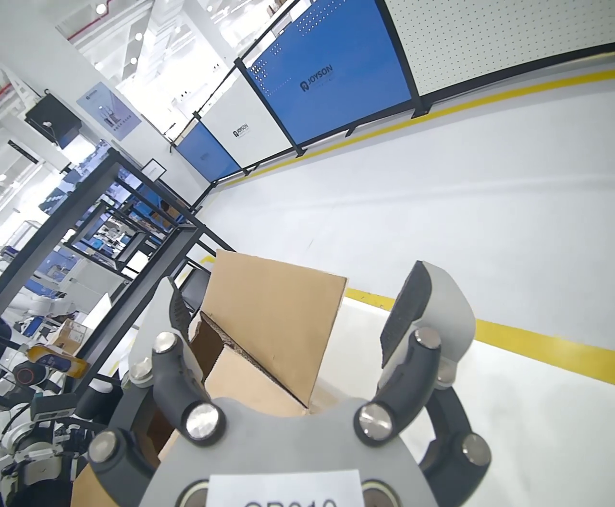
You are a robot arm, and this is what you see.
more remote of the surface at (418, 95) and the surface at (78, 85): the surface at (78, 85)
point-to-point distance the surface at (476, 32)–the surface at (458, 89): 35cm
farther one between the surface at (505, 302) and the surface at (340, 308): the surface at (505, 302)
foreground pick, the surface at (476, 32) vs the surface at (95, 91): the surface at (476, 32)
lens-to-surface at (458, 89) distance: 154cm
